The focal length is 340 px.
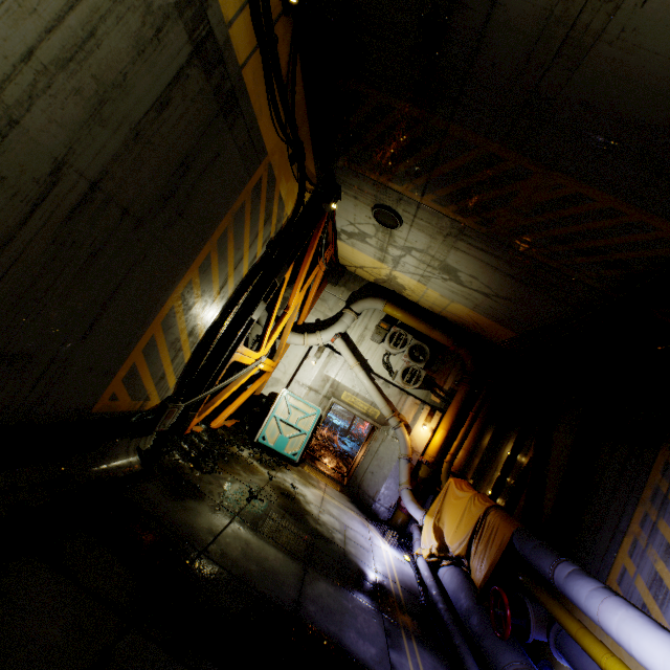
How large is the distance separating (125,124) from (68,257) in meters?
1.29

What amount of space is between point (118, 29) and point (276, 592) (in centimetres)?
637

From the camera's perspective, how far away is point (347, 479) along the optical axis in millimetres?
12898

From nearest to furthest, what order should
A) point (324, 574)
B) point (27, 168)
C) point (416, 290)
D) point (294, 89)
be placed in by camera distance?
point (27, 168) → point (294, 89) → point (324, 574) → point (416, 290)

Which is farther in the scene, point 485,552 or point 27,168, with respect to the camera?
point 485,552

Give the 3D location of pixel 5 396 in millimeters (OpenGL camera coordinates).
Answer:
(-3173, -590, -3229)

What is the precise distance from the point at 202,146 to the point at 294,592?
20.1ft

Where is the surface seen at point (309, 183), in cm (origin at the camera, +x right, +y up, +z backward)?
(-52, 307, -679)

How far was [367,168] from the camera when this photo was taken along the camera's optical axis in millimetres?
7020

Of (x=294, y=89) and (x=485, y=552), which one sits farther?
(x=485, y=552)

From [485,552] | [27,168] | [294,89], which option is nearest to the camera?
[27,168]

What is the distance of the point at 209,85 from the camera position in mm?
3516

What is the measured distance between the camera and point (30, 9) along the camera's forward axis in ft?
6.77

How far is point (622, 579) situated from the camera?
5.45 meters

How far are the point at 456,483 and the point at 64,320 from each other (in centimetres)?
1008

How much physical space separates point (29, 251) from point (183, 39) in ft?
7.55

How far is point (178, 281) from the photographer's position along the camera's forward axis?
470 cm

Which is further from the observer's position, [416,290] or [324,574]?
[416,290]

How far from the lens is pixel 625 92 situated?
3.62 m

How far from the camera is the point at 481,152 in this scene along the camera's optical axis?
524 centimetres

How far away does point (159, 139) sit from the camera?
3311 millimetres

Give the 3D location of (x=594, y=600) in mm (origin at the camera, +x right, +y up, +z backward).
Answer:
(3384, -3466, -4375)

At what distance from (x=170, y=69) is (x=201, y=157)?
0.94m
